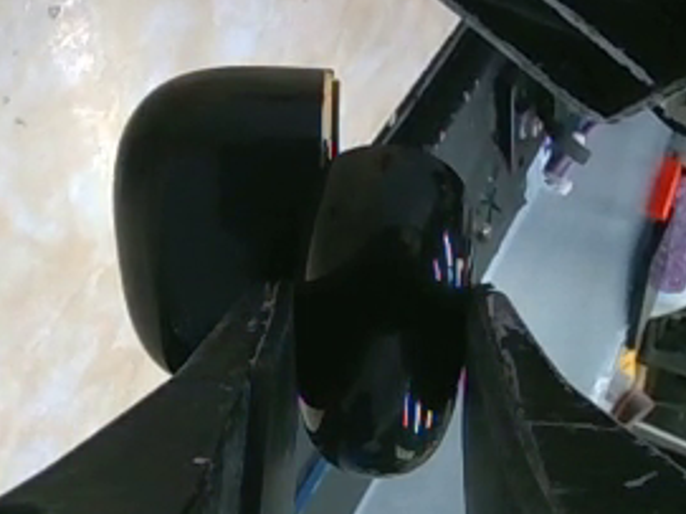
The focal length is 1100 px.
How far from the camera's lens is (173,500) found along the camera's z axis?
3.14 inches

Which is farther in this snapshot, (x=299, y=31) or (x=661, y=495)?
(x=299, y=31)

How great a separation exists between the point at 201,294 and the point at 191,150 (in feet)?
0.063

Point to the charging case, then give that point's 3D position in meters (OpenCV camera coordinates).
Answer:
(226, 203), at (-0.015, -0.007, 0.143)

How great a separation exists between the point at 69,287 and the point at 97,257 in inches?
0.40

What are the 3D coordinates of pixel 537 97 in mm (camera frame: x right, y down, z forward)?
(92, -75, 508)

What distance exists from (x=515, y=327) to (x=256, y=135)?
0.139 feet

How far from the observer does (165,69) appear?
256 mm

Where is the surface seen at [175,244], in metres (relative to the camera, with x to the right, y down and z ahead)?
(-0.022, -0.002, 0.144)

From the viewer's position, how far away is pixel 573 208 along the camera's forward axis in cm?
68.2

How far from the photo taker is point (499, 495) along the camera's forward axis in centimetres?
9.7

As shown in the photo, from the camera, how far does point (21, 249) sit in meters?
0.230

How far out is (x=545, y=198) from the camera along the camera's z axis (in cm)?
61.3

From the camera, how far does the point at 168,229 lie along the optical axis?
0.144 m

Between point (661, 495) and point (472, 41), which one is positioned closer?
point (661, 495)

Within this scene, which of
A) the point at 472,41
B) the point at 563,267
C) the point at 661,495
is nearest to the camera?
the point at 661,495

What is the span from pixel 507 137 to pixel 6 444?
12.10 inches

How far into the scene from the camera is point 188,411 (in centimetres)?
10.0
